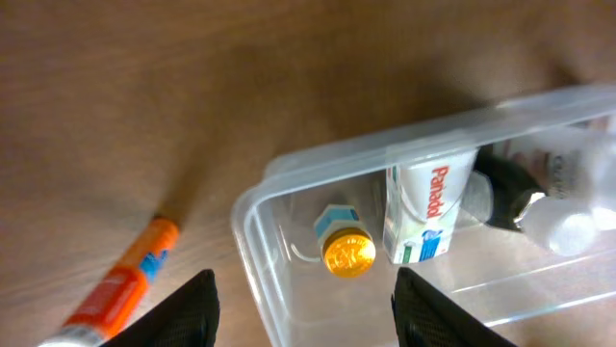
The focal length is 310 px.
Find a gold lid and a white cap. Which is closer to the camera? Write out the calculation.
Gold lid: at (349, 251), depth: about 23.1 cm
White cap: at (556, 223), depth: about 17.1 cm
Compare the depths: 17.1 < 23.1
Closer: white cap
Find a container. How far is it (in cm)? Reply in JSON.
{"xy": [512, 282], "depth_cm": 28.1}
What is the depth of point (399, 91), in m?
0.255
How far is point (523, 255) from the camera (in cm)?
31.6
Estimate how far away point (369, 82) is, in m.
0.251
